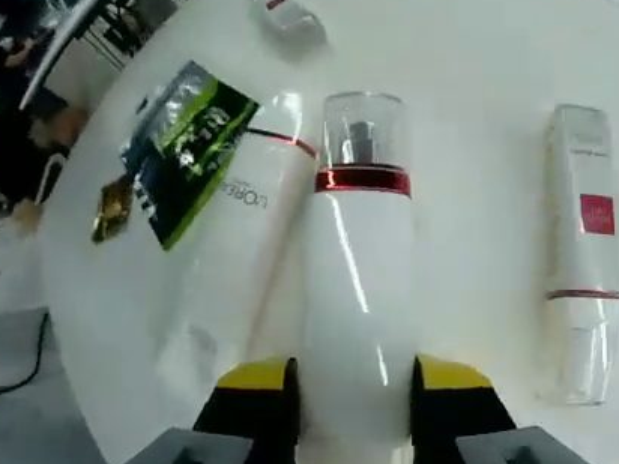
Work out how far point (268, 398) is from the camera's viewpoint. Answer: 3.1 inches.
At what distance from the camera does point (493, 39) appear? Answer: 5.7 inches.
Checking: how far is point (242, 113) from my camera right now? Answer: 8.3 inches.
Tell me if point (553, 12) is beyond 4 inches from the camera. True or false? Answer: True.
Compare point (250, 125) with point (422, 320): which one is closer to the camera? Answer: Point (422, 320).
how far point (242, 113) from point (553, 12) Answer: 9.3 inches.
